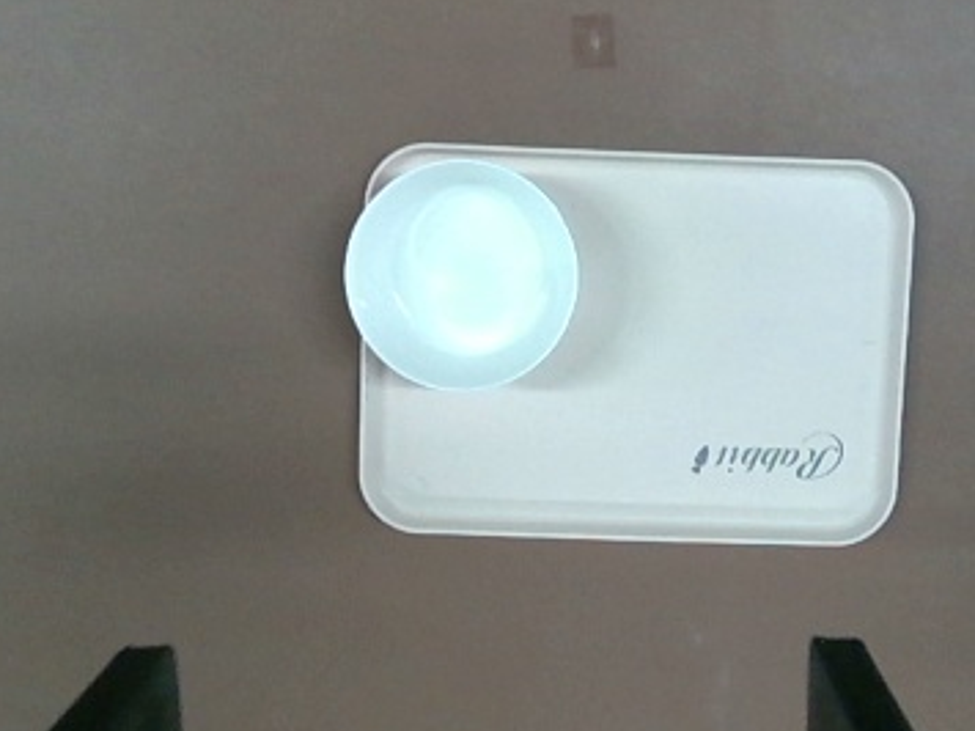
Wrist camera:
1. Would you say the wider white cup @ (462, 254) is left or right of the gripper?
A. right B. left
B
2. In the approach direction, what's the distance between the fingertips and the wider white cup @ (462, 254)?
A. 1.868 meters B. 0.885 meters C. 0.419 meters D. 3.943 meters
C
